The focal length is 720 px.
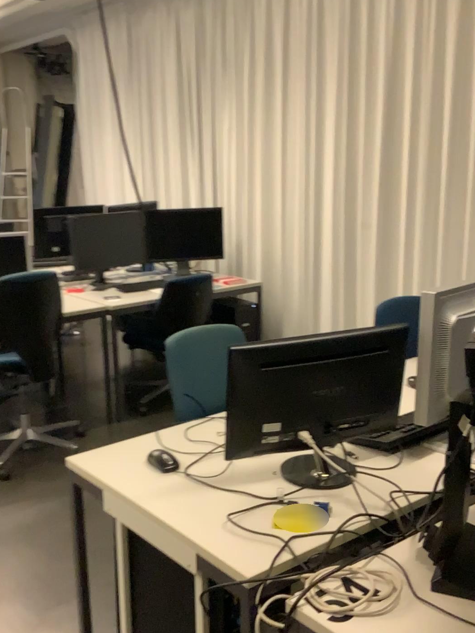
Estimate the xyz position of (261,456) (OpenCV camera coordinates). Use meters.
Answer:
(0.06, 0.38, 1.94)

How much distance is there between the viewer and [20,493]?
11.2 feet

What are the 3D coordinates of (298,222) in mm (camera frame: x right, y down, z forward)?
(402, -618, 4827)

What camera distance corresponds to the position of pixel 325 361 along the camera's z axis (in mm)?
1809

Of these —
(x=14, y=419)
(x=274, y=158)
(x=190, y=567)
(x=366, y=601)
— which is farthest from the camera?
(x=274, y=158)

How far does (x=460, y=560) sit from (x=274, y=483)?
1.71 feet

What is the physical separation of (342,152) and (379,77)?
1.63ft

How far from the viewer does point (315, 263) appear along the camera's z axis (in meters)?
4.84

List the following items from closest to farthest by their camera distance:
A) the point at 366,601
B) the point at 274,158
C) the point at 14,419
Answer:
the point at 366,601, the point at 14,419, the point at 274,158

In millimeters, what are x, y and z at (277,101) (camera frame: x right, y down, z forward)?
(264, -1404, 4780)

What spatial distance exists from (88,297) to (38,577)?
1.99 m

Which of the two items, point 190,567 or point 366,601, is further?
point 190,567

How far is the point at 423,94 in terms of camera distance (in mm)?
3994

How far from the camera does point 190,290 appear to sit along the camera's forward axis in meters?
4.59

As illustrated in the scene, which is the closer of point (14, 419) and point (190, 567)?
point (190, 567)

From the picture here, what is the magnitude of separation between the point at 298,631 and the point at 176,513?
0.44 m

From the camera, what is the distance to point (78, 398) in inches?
172

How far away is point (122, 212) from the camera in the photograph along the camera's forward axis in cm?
499

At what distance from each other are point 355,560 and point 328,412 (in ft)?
1.47

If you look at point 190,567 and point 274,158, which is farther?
point 274,158

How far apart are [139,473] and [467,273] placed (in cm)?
257

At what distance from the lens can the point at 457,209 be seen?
3940mm

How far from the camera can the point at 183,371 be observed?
103 inches
